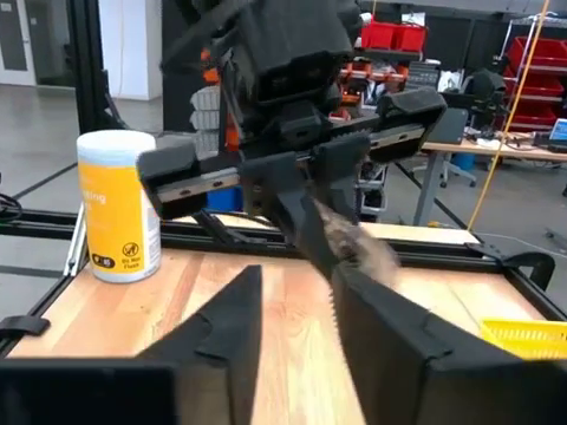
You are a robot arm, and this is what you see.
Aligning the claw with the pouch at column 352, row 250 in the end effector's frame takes 0.038 meters to the right and 0.033 meters down.
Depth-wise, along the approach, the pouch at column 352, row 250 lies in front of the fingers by 0.086 meters.
